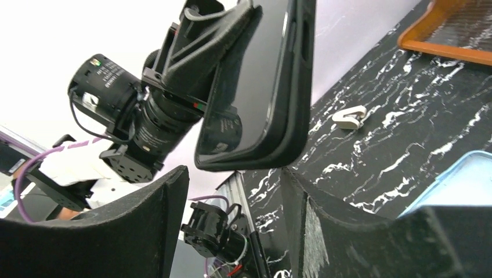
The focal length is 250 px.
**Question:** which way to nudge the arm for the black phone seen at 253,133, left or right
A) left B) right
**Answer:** B)

